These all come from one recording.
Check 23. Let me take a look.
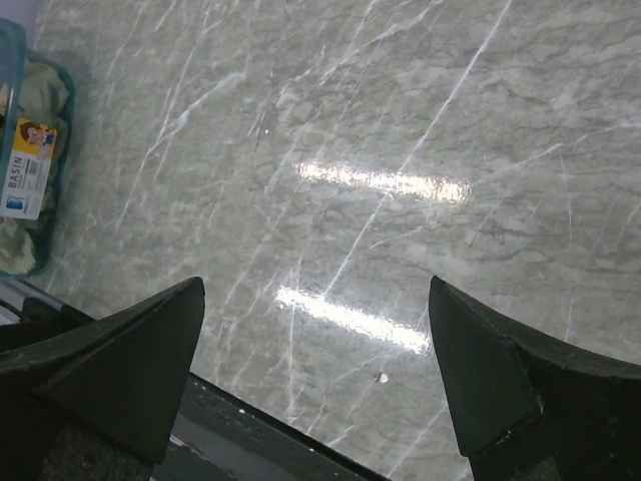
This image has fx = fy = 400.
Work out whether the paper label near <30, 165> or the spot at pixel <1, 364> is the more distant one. The paper label near <30, 165>.
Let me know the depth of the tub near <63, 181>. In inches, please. About 21.6 inches.
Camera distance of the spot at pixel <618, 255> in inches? About 9.4 inches.
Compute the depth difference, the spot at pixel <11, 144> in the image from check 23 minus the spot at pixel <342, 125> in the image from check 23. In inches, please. About 5.1 inches.
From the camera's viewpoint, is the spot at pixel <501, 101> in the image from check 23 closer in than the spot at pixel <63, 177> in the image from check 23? Yep.
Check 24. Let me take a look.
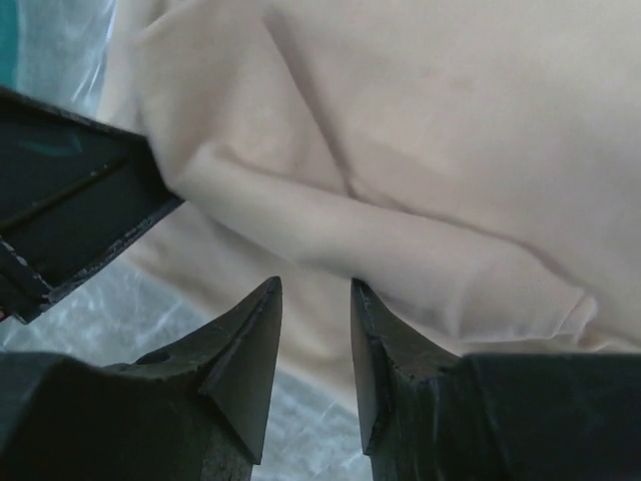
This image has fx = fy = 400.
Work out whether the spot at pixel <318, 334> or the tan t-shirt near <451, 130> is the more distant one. The spot at pixel <318, 334>.
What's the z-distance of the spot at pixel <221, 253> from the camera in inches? About 8.5 inches.
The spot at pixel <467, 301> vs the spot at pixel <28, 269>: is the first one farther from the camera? Yep.
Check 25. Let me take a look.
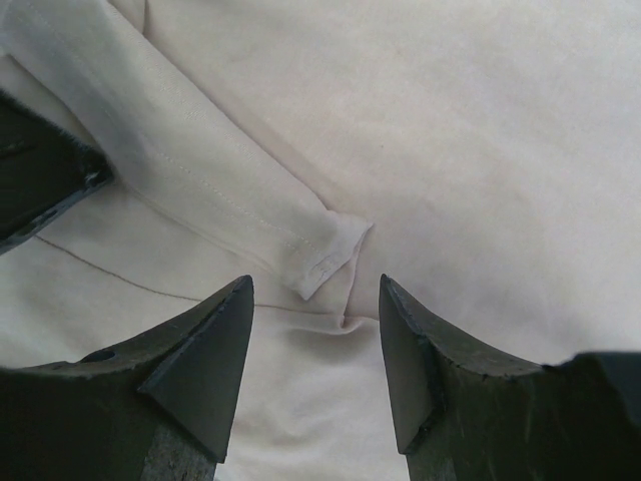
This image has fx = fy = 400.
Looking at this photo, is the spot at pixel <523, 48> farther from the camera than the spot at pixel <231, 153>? Yep.
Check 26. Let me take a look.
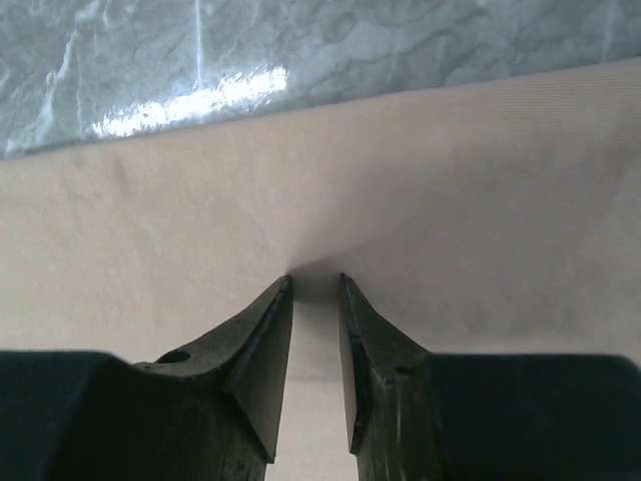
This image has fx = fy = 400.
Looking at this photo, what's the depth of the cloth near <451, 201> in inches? About 5.3 inches.
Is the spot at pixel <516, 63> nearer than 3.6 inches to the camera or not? Nope.
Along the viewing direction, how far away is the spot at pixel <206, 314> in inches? About 6.5 inches.
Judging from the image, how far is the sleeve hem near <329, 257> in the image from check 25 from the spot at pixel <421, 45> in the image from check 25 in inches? About 4.2 inches.
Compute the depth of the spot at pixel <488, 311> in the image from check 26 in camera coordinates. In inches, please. About 5.9 inches.
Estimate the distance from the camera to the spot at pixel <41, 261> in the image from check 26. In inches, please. About 6.5 inches.
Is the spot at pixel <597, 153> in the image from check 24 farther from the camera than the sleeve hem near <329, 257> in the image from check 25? Nope.
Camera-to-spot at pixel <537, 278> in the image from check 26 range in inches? About 5.6 inches.
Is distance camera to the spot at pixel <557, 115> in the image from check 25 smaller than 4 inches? Nope.
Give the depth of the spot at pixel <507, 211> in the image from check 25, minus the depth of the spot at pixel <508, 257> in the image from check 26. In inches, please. 2.0 inches.
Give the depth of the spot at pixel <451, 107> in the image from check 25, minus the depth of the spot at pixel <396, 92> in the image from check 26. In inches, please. 2.3 inches.
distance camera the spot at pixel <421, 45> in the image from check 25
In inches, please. About 7.1 inches.
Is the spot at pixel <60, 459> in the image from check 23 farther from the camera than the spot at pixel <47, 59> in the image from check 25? Nope.
